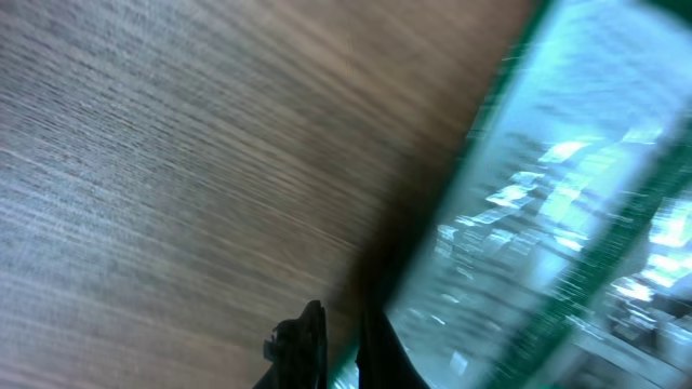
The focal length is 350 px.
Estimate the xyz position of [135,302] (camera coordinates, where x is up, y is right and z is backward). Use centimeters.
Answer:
(-3.2, -6.4, -10.6)

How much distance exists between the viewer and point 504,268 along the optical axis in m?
0.108

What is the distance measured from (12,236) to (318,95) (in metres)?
0.092

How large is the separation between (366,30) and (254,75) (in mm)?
30

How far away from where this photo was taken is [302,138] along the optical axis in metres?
0.096

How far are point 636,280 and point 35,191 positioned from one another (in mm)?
182

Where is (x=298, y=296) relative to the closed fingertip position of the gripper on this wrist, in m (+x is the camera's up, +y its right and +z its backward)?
(0.002, -0.014, -0.016)

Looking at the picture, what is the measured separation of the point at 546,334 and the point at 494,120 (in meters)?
0.076

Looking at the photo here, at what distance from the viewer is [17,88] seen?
0.084m

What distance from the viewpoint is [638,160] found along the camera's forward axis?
0.102 metres

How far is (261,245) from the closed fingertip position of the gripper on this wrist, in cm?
3.2

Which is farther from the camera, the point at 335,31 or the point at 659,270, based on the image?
the point at 659,270

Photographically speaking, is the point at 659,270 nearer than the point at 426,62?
No

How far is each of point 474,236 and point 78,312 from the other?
12.1cm

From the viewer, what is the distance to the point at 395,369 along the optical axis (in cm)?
6.3

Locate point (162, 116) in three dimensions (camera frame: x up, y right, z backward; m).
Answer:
(0.020, -0.048, -0.090)

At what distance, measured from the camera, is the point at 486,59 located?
3.72 inches

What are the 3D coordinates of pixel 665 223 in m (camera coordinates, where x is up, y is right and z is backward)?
(-0.009, 0.100, -0.110)

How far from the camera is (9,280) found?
3.89 inches

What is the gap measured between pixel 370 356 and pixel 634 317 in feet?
0.354

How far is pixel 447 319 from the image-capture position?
0.369 feet

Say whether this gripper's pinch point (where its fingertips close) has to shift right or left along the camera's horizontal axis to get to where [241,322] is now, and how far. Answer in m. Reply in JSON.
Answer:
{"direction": "left", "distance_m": 0.033}

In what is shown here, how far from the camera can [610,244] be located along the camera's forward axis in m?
0.110

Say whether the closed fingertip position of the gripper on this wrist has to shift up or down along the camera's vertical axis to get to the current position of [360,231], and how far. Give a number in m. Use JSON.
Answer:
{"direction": "up", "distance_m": 0.023}
